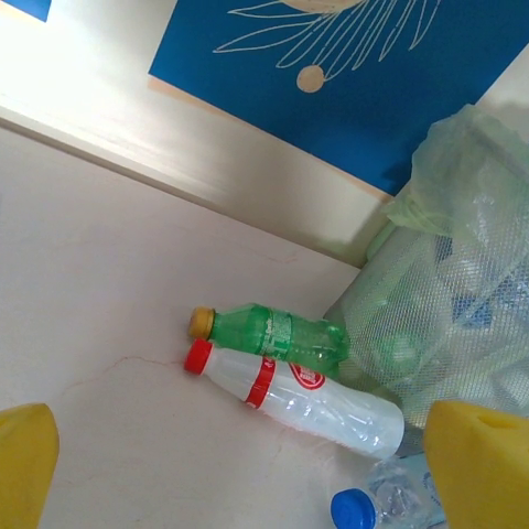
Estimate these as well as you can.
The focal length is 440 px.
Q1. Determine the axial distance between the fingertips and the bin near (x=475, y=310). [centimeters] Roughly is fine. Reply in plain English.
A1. The approach-axis offset between the TCP and the bin near (x=475, y=310) is 24 cm.

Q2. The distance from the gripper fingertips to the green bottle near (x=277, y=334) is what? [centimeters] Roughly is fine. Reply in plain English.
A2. The Euclidean distance from the gripper fingertips to the green bottle near (x=277, y=334) is 32 cm.

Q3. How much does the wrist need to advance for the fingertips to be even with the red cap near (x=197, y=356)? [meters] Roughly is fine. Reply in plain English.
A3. The forward distance from the fingertips along the gripper's pointing direction to the red cap near (x=197, y=356) is 0.24 m.

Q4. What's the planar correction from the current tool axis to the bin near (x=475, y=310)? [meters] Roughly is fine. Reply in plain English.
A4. To center the bin near (x=475, y=310) on the tool axis, the gripper moves 0.20 m to the right and 0.12 m down.

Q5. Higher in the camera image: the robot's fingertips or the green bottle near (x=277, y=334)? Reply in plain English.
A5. The green bottle near (x=277, y=334) is higher in the camera image.

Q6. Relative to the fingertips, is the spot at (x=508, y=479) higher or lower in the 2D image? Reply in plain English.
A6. In the 2D image, the spot at (x=508, y=479) appears lower than the fingertips.

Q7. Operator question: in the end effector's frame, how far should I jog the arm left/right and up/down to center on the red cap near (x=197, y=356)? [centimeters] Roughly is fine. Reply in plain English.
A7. Aligning the claw with the red cap near (x=197, y=356) in gripper coordinates takes 3 cm to the left and 16 cm down.

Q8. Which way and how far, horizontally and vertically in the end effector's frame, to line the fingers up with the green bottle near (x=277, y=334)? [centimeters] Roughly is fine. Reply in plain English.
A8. In the gripper frame, pointing the fingers straight at the green bottle near (x=277, y=334) calls for a shift of 4 cm to the right and 17 cm down.

